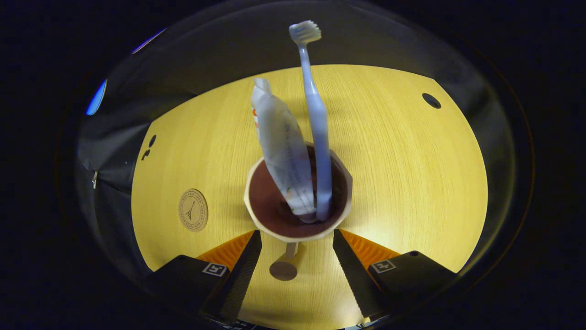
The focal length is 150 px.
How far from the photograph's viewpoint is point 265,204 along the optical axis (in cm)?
12.4

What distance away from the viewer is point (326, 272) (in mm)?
156

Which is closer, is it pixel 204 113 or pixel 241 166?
pixel 241 166

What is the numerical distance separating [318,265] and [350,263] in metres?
0.11

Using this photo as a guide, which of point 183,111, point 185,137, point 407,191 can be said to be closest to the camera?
point 407,191

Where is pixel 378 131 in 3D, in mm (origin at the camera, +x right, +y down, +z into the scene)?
(138, -69, 203)

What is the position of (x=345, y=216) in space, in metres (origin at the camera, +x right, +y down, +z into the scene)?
(0.035, 0.037, 0.090)

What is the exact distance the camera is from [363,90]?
232 millimetres

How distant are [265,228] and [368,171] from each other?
162 mm

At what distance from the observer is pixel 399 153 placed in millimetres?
186

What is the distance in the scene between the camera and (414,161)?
17.6 cm

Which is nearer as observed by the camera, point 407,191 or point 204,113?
point 407,191

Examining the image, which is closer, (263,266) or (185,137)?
(263,266)

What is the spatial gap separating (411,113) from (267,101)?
0.28 metres

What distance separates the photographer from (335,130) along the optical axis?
218 mm

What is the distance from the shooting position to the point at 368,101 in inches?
8.75

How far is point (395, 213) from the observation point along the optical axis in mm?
163

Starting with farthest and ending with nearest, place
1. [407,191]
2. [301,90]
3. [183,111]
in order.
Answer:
[183,111] → [301,90] → [407,191]

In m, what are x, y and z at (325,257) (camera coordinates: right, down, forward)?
(0.045, 0.138, 0.165)

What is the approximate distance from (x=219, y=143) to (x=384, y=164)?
0.953ft

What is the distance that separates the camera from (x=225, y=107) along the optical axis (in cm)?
29.0

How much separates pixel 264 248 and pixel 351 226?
5.11 inches

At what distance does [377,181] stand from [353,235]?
0.330 feet
